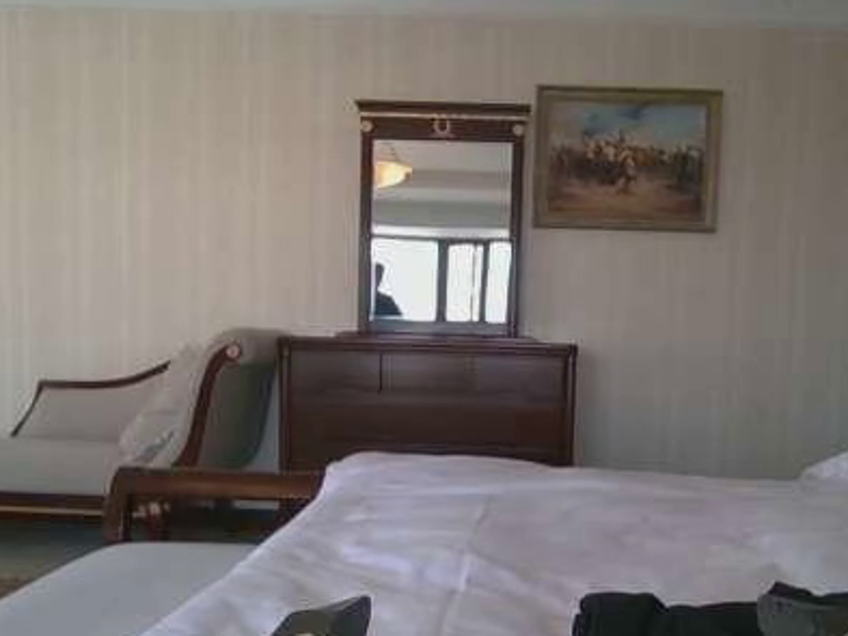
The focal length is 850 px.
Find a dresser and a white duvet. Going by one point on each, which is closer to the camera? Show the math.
Dresser: at (417, 395), depth ≈ 323.6 cm
White duvet: at (475, 552), depth ≈ 101.4 cm
Comparison: 101.4 < 323.6
Answer: white duvet
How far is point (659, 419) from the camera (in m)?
3.732
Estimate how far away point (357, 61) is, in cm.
358.8
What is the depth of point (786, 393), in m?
3.719
